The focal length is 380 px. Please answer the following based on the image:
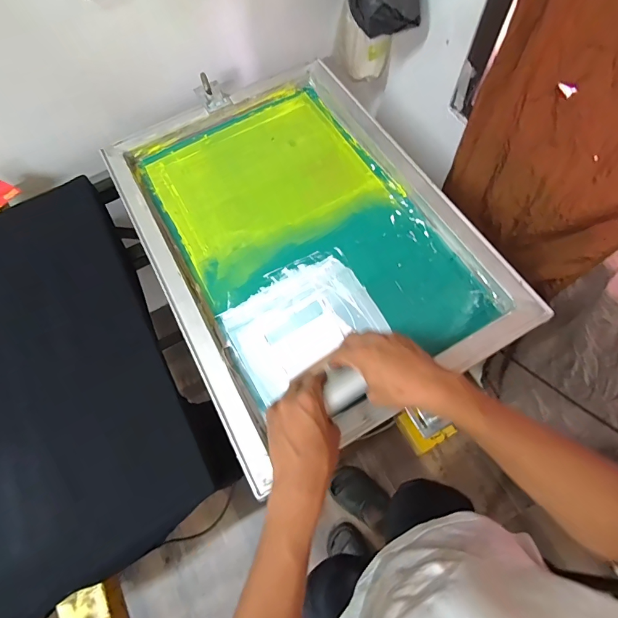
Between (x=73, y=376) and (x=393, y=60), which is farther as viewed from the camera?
(x=393, y=60)

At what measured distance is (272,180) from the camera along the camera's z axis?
0.681 m

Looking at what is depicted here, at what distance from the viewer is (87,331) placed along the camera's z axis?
2.007ft

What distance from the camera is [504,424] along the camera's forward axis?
365 millimetres

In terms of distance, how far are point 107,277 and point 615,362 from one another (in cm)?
91.7

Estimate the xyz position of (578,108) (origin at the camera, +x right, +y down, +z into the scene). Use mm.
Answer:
(432, -322, 606)

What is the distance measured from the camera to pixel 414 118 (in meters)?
0.992

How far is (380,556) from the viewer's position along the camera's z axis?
57.7 centimetres

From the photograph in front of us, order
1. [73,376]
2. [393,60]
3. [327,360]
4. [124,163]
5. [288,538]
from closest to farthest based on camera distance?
[288,538] → [327,360] → [73,376] → [124,163] → [393,60]

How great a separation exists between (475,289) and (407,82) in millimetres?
642

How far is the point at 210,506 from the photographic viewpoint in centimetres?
129.7

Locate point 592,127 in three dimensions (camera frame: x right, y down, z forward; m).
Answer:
(0.455, -0.291, 0.606)

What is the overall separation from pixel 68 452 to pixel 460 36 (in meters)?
0.981

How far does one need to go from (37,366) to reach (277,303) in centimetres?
36.8

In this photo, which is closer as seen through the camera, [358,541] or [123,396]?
[123,396]

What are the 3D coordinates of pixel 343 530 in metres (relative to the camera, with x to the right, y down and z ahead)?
(0.106, 0.687, 1.202)

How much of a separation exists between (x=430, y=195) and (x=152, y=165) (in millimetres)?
511

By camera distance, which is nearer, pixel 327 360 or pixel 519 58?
pixel 327 360

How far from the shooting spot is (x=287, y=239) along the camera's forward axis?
2.081ft

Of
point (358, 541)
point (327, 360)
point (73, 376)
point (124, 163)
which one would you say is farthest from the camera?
point (358, 541)

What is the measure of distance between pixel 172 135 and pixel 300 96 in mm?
266

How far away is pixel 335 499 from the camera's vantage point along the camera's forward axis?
3.989 ft

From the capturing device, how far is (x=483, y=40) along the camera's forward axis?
689 millimetres
